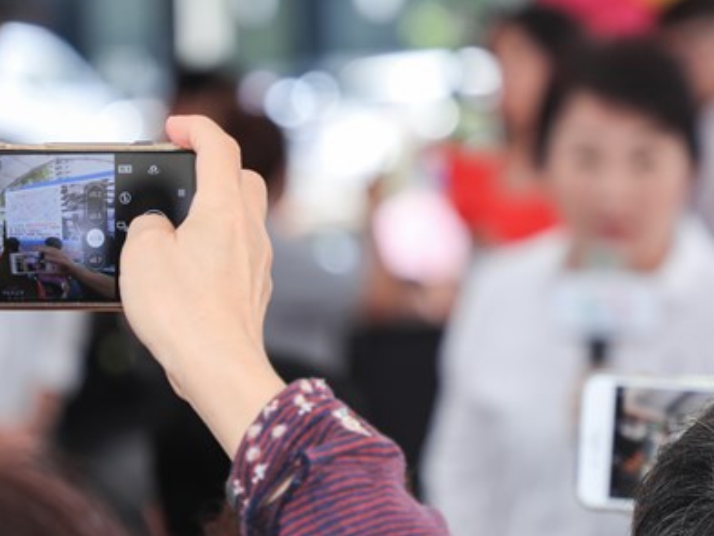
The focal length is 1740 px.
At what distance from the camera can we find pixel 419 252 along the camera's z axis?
467 cm

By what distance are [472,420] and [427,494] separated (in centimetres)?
30

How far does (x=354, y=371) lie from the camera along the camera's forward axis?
353 cm

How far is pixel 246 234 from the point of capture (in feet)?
3.34

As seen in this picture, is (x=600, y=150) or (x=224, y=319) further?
(x=600, y=150)

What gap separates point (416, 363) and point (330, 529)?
2581mm

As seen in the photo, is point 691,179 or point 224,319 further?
point 691,179

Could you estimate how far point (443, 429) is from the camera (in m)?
2.68

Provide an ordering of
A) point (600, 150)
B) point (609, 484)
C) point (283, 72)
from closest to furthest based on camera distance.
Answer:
point (609, 484), point (600, 150), point (283, 72)

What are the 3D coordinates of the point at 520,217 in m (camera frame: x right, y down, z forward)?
(0.39, -0.12, 4.17)

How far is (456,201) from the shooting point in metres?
4.46

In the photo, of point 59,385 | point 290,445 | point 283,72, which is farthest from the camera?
point 283,72

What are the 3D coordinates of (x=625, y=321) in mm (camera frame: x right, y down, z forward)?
(383, 77, 2467)

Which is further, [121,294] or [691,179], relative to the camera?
[691,179]

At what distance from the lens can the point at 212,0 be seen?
1744 centimetres

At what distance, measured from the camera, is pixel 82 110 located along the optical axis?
41.9 feet

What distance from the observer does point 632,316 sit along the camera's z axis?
246 cm

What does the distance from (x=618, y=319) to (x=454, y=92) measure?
9.66 m

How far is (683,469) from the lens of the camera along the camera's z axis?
106 centimetres

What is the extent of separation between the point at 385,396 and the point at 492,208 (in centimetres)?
96

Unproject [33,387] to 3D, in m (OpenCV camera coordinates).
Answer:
(-0.74, 0.27, 4.06)

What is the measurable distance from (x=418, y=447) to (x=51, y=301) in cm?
231

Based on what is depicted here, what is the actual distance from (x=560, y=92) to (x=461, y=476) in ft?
2.00
